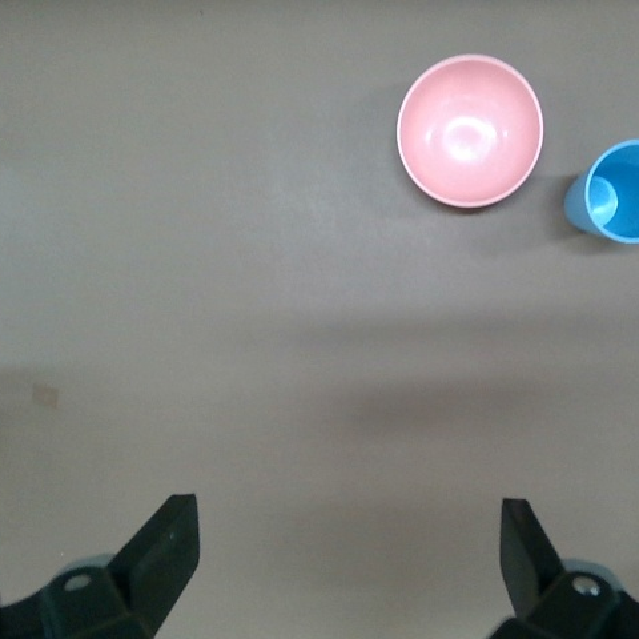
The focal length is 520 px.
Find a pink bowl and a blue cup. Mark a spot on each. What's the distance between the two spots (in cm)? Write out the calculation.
Pink bowl: pixel (469, 125), depth ≈ 51.0 cm
Blue cup: pixel (626, 200), depth ≈ 51.0 cm
Difference in the image plane ≈ 17.3 cm
Depth difference = 51.0 − 51.0 = 0.0 cm
Straight-line distance = √(difference in the image plane² + depth difference²) = √(17.3² + 0.0²) = 17.3 cm
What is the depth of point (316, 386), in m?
0.566
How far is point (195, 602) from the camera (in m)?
0.606
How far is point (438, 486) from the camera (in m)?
0.575
